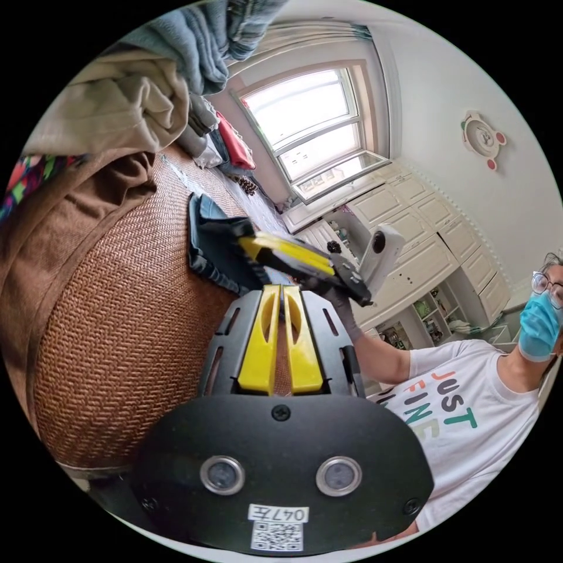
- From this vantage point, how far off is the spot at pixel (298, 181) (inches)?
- Approximately 125.7in.
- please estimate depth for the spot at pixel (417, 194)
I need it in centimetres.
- Approximately 212.1cm.
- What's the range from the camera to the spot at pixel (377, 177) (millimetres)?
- Approximately 2531mm.
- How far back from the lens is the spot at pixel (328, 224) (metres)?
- Approximately 2.777m.
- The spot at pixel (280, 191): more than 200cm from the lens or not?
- Yes.
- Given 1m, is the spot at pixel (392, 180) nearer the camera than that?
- No.
